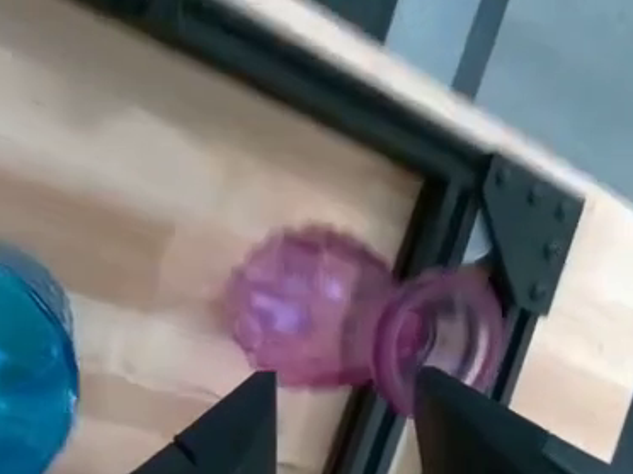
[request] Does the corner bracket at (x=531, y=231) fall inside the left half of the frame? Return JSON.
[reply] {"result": "no"}
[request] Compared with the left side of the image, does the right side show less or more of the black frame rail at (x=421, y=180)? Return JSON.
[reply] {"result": "more"}
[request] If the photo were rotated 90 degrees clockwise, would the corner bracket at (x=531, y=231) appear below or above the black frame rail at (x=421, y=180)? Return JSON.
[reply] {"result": "below"}
